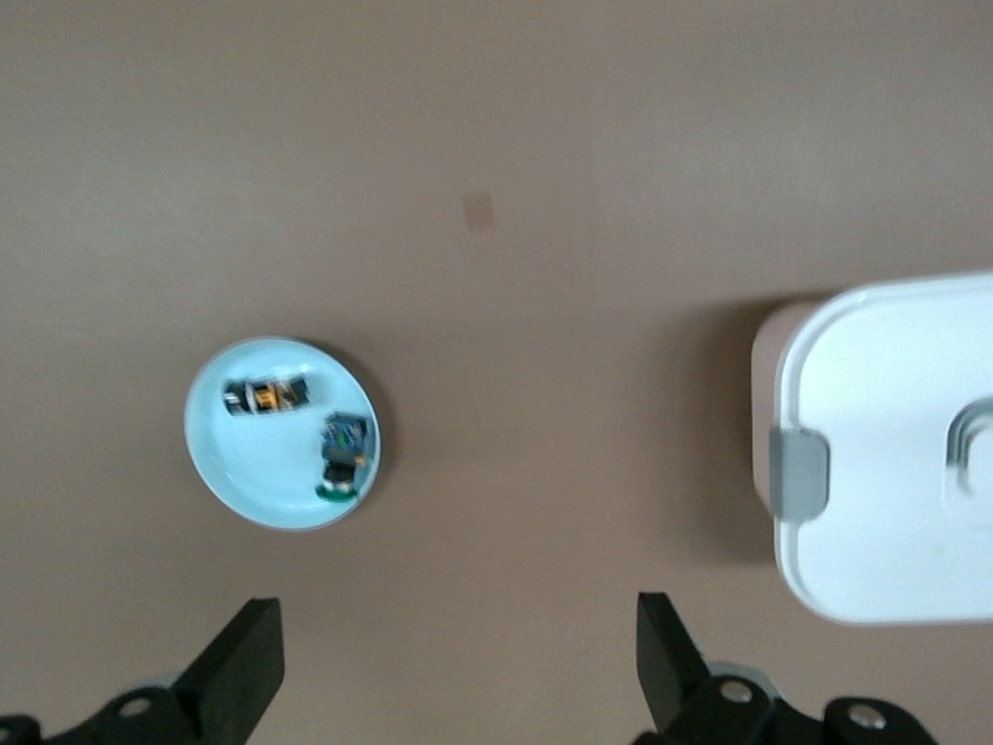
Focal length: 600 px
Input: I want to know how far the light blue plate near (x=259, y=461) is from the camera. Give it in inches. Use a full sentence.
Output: The light blue plate near (x=259, y=461) sits 23.1in from the camera.
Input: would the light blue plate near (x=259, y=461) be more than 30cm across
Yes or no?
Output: no
